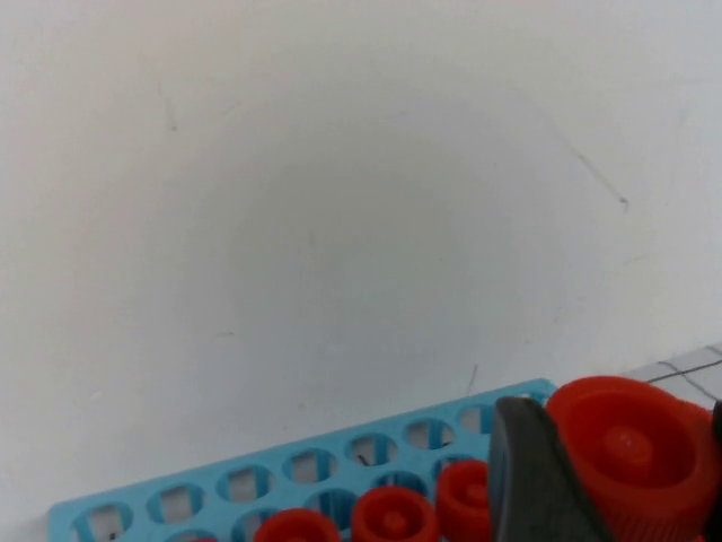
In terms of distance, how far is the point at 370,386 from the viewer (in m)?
0.409

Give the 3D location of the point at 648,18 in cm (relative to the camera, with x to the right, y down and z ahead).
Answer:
(16.1, -14.7, 39.3)

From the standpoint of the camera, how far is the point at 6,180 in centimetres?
29.3

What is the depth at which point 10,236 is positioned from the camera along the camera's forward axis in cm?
30.3

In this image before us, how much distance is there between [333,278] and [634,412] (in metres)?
0.258

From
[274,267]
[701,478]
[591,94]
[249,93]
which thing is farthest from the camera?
[591,94]

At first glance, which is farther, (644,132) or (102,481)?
(644,132)

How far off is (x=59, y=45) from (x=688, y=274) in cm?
42.1

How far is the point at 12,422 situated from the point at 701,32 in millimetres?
438

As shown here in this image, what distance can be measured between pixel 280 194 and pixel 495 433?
0.820ft

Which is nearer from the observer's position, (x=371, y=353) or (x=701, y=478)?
(x=701, y=478)

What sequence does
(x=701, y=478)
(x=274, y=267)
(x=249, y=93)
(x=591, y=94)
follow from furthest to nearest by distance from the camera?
(x=591, y=94) > (x=274, y=267) > (x=249, y=93) > (x=701, y=478)

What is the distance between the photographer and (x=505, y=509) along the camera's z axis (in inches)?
3.13

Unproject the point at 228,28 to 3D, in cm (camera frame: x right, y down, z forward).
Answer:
(-5.9, -10.9, 30.4)

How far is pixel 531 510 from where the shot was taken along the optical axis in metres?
0.079

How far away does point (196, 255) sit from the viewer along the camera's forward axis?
1.103 feet

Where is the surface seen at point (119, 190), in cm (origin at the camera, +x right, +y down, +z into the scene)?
(-11.0, -3.9, 31.1)

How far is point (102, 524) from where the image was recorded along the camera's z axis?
0.314 meters

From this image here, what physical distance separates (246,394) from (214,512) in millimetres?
83

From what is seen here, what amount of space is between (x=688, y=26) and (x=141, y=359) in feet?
1.187

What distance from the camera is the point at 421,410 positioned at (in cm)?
37.7

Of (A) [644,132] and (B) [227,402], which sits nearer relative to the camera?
(B) [227,402]

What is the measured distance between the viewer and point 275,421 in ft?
1.283
